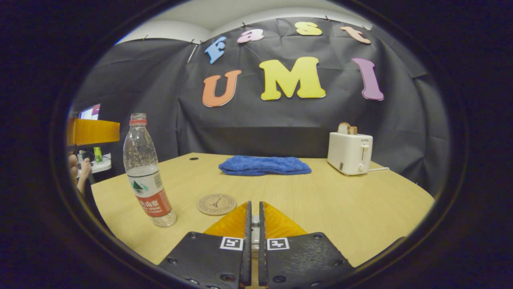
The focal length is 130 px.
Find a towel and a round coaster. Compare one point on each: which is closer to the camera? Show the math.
Towel: pixel (241, 165), depth ~ 49.1 cm
Round coaster: pixel (216, 204), depth ~ 25.6 cm
Comparison: 25.6 < 49.1
Closer: round coaster
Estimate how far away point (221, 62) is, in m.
0.769
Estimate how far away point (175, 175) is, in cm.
41.9
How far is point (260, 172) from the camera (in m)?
0.462
